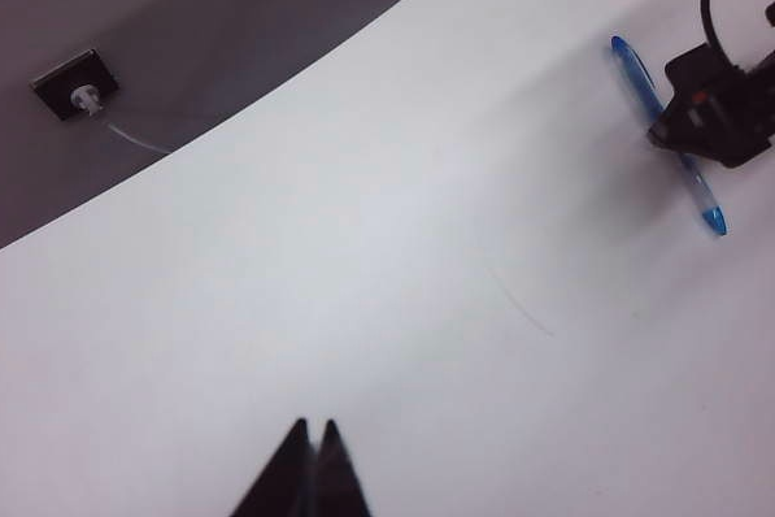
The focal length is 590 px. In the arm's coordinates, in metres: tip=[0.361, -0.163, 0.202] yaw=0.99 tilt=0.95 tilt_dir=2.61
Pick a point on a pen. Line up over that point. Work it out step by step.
Pen: pixel (706, 205)
Where the gripper would land: (375, 474)
Gap right in the picture ≈ 0.210 m
Gap up in the picture ≈ 0.163 m
Picture right, in the arm's axes = (cos(yaw), sin(yaw)) = (cos(0.99), sin(0.99)) = (0.549, 0.836)
Picture up, in the arm's axes = (-sin(yaw), cos(yaw)) = (-0.836, 0.549)
Move = gap right × picture right + gap up × picture up = 0.210 × (0.549, 0.836) + 0.163 × (-0.836, 0.549) = (-0.021, 0.265) m
Target = tip + move = (0.361, -0.163) + (-0.021, 0.265) = (0.340, 0.102) m
Length of the move = √((-0.021)² + 0.265²) = 0.266 m
Already lined up (within 0.02 m)? 0.266 ≥ 0.02, so no
